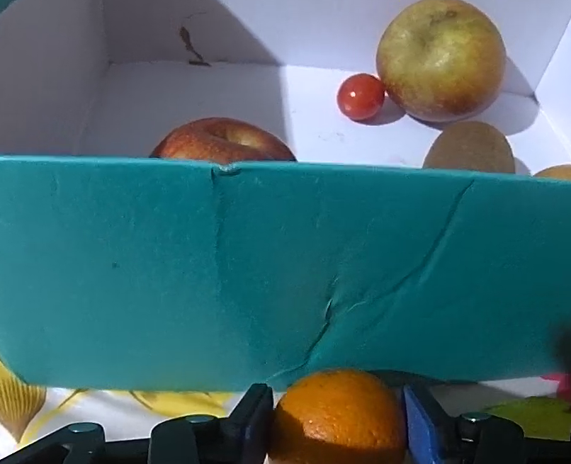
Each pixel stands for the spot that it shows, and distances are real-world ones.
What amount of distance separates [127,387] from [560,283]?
0.141m

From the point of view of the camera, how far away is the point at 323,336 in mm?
146

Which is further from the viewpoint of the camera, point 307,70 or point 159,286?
point 307,70

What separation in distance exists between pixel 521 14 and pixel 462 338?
0.738 ft

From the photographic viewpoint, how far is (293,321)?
13.8 centimetres

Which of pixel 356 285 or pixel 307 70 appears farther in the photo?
pixel 307 70

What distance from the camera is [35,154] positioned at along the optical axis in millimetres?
190

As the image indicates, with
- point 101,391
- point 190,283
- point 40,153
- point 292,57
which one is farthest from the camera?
point 292,57

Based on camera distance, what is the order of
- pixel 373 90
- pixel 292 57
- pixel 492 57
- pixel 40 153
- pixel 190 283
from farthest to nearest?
pixel 292 57
pixel 373 90
pixel 492 57
pixel 40 153
pixel 190 283

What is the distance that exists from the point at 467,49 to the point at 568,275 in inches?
6.07

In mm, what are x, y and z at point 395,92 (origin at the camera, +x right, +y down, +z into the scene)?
(57, -74, 269)

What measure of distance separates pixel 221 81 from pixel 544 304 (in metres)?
0.217

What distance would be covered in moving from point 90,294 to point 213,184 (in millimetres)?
51

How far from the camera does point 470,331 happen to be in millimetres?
150

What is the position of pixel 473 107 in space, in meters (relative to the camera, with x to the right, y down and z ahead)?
(0.097, -0.066, 0.260)

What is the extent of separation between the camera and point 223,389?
174 millimetres

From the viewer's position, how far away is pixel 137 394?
173 mm

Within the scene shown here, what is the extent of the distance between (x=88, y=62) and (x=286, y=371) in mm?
193

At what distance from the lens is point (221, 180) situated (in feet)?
0.316

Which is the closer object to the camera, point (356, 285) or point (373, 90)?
point (356, 285)

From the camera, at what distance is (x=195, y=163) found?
9.4cm

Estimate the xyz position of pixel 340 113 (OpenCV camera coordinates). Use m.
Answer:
(0.029, -0.065, 0.284)

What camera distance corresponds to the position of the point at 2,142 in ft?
0.516
